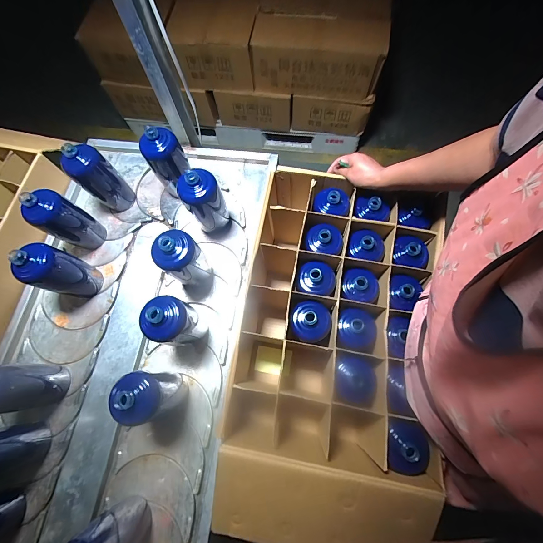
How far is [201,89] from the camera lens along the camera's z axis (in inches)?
52.55

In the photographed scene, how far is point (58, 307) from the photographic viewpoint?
663mm

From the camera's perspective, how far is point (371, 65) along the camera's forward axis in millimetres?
1132

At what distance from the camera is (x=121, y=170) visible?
79.7 cm

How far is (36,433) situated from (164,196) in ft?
1.884

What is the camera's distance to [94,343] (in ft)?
2.108

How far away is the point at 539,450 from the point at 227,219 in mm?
641

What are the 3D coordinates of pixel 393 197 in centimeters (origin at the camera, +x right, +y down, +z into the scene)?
(25.6, -15.6, 60.0)

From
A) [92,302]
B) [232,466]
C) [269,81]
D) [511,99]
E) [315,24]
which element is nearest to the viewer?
[232,466]

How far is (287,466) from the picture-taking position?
45.8 centimetres

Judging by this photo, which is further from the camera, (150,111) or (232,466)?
(150,111)

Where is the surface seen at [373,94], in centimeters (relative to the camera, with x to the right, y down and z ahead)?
(43.5, -75.7, 122.1)

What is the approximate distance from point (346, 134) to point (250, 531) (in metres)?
1.538

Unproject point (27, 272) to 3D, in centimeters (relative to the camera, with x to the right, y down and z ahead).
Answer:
(-45.5, 0.2, 53.3)

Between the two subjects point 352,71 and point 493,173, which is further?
point 352,71

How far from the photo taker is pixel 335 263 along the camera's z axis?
0.592m

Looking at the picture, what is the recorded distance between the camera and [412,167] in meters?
0.503

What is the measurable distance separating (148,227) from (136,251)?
2.62 inches

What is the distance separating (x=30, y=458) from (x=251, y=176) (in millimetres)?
772

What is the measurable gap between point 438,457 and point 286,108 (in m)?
1.437

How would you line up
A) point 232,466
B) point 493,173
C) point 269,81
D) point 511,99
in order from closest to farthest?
point 493,173 < point 232,466 < point 269,81 < point 511,99

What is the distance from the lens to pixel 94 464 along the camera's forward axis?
0.559 metres

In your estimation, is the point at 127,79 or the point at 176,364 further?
the point at 127,79
